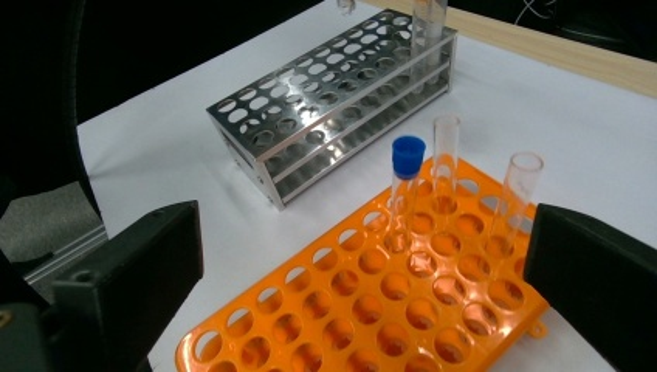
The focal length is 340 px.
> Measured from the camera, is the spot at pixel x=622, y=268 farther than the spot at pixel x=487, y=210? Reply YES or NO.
NO.
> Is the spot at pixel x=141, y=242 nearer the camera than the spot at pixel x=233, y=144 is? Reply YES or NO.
YES.
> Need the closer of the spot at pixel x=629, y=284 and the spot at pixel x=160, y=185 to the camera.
Pretty sure it's the spot at pixel x=629, y=284.
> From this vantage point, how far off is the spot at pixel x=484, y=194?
Estimated at 238 mm.
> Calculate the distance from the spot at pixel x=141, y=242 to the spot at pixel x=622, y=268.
95 mm
